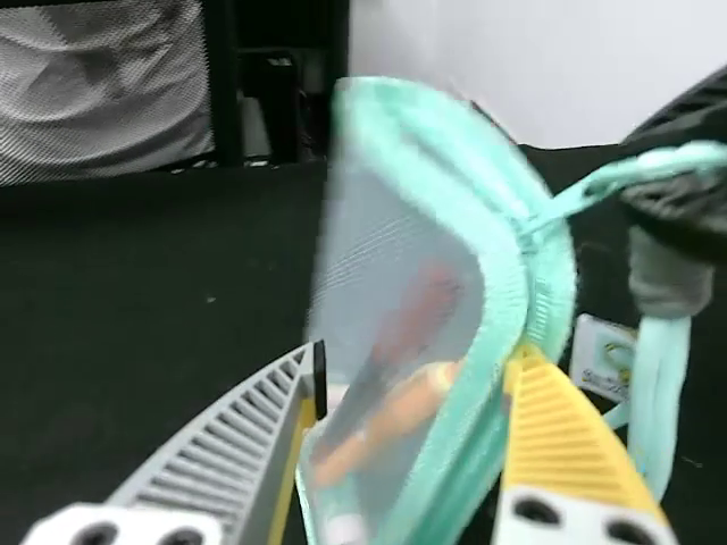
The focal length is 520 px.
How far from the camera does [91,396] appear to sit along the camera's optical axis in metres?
0.313

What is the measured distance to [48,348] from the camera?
0.335 meters

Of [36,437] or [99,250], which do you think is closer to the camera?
[36,437]

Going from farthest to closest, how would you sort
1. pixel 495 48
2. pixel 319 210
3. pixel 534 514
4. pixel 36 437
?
pixel 495 48 → pixel 319 210 → pixel 36 437 → pixel 534 514

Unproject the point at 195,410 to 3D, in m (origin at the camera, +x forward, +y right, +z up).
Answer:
(0.311, -0.093, -0.086)

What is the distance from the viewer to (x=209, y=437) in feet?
0.312

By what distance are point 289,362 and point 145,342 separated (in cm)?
25.3

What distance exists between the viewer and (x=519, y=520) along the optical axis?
0.251 ft

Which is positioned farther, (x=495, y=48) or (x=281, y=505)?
(x=495, y=48)

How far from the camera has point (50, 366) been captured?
325 mm

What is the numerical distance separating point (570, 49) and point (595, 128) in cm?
14.8

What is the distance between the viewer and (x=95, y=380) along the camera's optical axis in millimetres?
320

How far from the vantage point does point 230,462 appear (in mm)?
90

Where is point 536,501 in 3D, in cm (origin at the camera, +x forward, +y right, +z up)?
(7.9, 2.8, -3.6)

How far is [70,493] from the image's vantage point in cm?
27.4

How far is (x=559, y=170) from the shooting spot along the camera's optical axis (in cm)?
50.7

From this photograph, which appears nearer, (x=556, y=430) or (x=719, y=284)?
(x=556, y=430)

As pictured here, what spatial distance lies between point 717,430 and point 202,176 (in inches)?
17.05

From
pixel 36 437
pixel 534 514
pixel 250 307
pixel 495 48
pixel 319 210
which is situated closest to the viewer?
pixel 534 514

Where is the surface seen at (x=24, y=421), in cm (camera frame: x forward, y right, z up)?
(29.9, -18.9, -9.0)

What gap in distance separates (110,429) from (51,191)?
24.3cm

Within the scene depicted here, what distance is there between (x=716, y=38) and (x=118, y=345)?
0.795 m

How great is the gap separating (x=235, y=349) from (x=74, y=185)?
23.1cm
